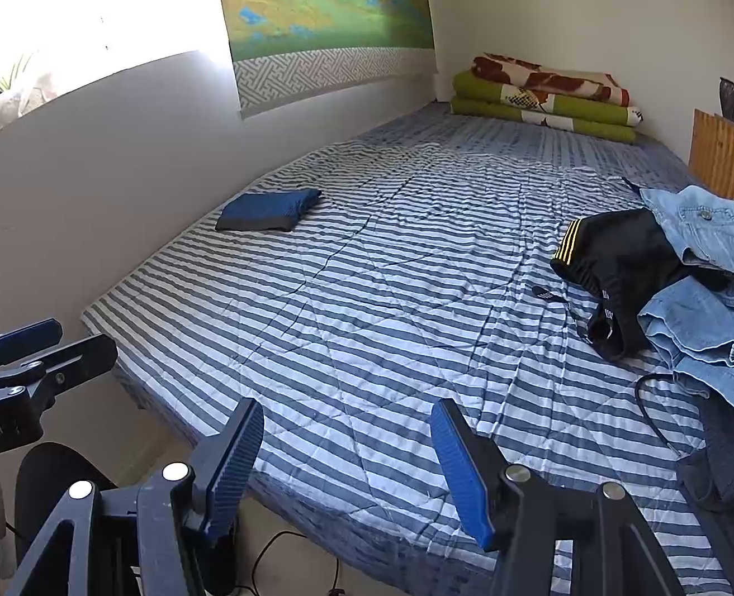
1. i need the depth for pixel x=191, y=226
28.5 in.
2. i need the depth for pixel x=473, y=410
11.4 in.
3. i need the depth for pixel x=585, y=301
15.0 in.
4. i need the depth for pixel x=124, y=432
24.7 in.
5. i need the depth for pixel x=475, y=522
2.7 in.
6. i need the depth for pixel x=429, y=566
8.1 in.
